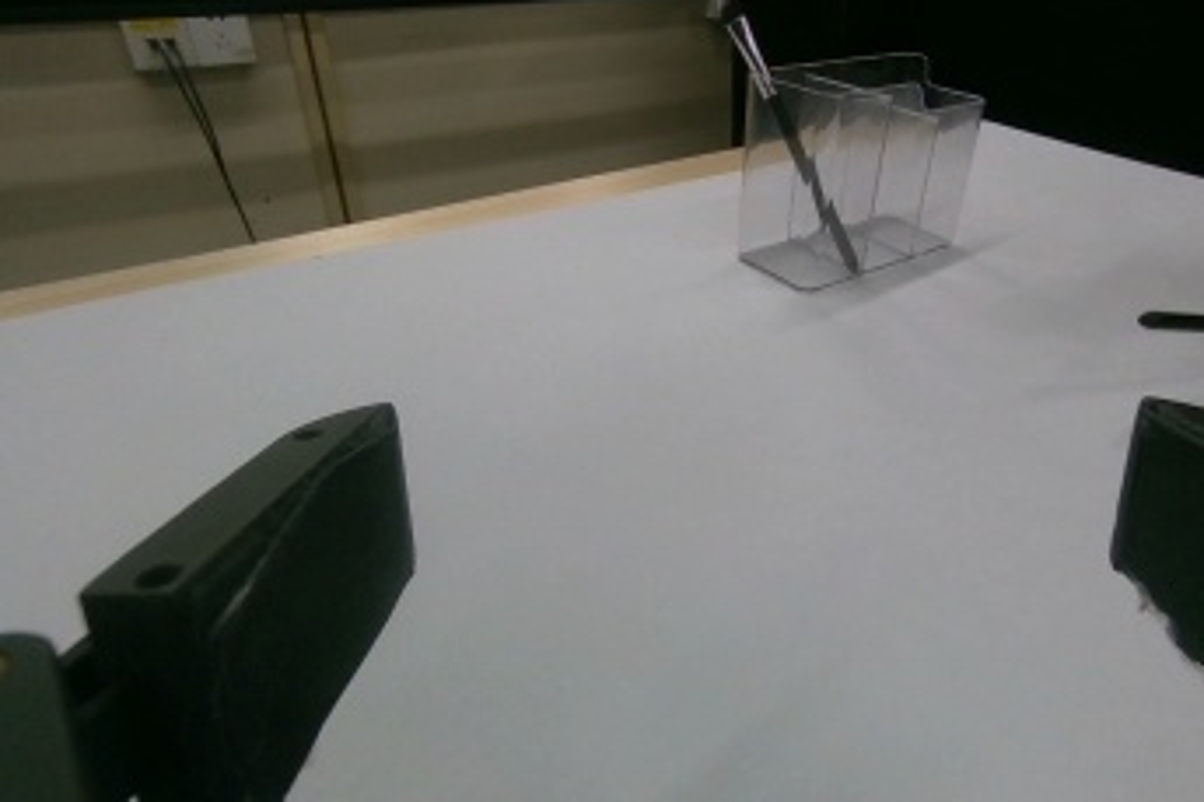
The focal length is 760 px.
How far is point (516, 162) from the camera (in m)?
1.610
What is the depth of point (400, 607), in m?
0.218
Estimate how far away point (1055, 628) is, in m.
0.218
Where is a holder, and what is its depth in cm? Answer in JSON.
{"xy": [890, 127], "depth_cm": 37.2}
